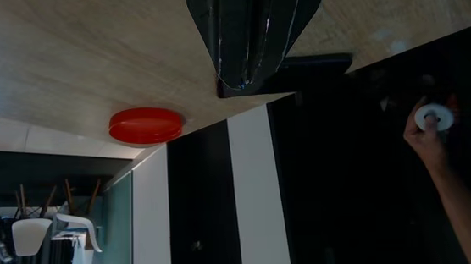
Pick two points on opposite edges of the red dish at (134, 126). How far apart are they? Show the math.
Actual size ≈ 12.0 cm
Edges: (108, 126), (182, 126)
Apparent size = 182 - 108 = 74 px
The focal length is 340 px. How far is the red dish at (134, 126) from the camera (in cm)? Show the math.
Depth = focal length · actual size / apparent size = 340 · 12.0 / 74 = 55.1 cm
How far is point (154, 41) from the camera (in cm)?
32.9
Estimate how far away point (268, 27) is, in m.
0.07
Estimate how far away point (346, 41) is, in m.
0.36
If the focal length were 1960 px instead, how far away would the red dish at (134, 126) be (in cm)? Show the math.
Depth = focal length · actual size / apparent size = 1960 · 12.0 / 74 = 317.8 cm
